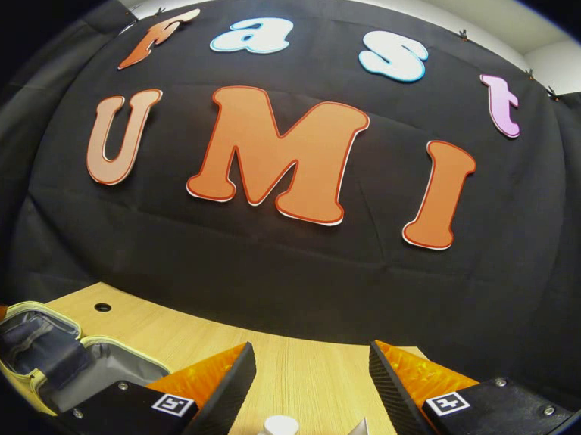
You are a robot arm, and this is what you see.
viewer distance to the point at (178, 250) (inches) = 20.9
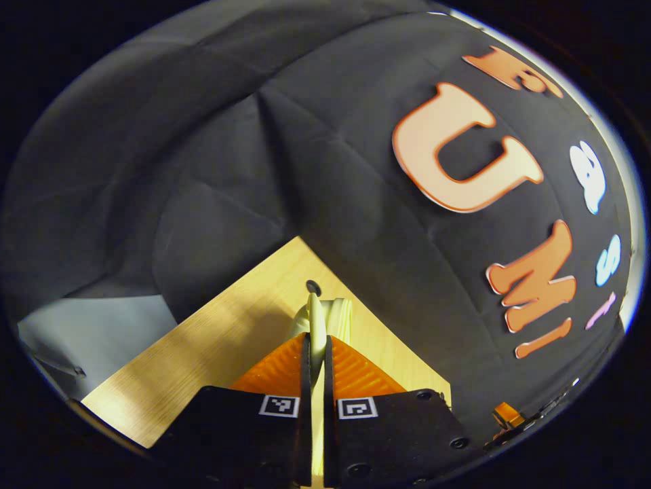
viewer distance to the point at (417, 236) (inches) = 20.7
